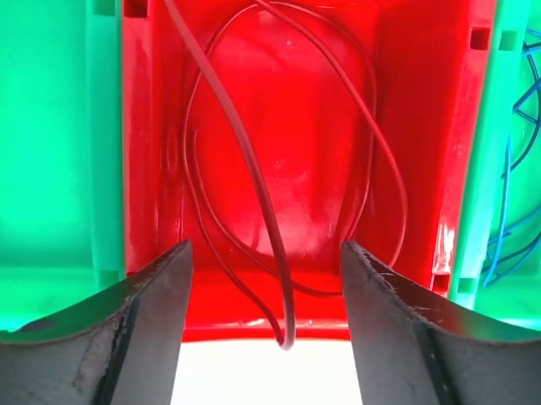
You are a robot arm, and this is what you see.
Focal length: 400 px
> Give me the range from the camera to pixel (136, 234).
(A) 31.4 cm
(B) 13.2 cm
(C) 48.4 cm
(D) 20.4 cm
(B) 13.2 cm
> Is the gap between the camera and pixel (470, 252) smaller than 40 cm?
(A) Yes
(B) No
(A) Yes
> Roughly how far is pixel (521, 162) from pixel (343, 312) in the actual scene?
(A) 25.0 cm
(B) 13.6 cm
(B) 13.6 cm
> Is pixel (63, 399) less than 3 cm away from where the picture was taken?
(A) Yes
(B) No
(B) No
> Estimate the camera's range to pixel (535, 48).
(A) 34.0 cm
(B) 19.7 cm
(B) 19.7 cm
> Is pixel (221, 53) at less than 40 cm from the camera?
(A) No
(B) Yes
(B) Yes
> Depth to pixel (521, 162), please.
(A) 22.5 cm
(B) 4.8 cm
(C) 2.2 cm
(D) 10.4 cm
(A) 22.5 cm
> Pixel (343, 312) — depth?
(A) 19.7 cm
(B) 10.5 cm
(A) 19.7 cm
